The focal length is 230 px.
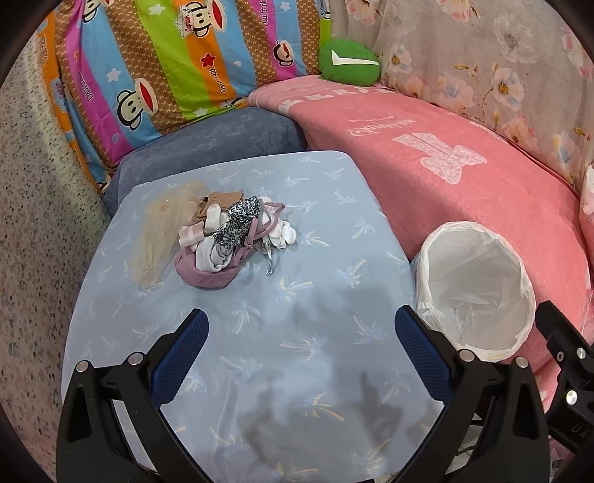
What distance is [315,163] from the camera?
1.764 ft

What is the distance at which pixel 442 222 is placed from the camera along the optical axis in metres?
0.419

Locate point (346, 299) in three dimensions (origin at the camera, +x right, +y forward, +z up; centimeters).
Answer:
(6.1, 30.6, -7.8)

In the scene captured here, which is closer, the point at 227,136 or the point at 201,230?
the point at 201,230

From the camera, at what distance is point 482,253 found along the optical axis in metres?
0.349

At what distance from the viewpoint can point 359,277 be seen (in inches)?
12.88

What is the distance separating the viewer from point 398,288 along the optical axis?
0.310 m

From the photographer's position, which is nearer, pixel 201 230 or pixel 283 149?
pixel 201 230

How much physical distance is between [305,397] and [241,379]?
8.0 cm

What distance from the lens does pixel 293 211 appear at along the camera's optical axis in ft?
1.397

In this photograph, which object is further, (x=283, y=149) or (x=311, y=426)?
(x=283, y=149)

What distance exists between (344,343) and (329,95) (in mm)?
937

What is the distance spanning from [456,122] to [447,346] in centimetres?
96.8

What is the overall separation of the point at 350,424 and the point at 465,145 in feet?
2.498

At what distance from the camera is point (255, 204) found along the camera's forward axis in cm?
33.9

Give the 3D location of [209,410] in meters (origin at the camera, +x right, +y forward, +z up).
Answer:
(-0.114, 0.207, -0.206)

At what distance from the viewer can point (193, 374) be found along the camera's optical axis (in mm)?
238
